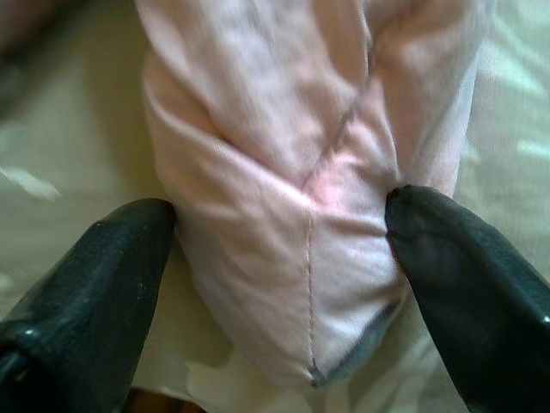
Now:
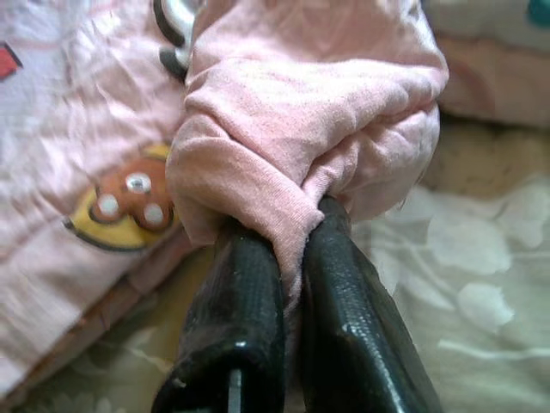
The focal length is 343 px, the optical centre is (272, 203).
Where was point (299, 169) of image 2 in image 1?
moved
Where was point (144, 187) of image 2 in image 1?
out of view
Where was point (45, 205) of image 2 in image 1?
out of view
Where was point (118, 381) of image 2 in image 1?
out of view
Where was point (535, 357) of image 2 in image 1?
out of view
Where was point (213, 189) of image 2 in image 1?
moved
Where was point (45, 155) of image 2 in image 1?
out of view
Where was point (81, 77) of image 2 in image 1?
out of view
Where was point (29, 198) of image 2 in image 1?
out of view
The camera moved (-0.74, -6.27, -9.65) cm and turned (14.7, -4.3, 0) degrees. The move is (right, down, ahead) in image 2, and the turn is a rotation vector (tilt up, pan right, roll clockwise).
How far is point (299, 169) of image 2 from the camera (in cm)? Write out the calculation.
In image 1: it moved, so can't triangulate
Estimated depth ≈ 8.0 cm
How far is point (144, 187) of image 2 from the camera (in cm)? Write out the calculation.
In image 1: out of view, so can't triangulate
Estimated depth ≈ 19.2 cm
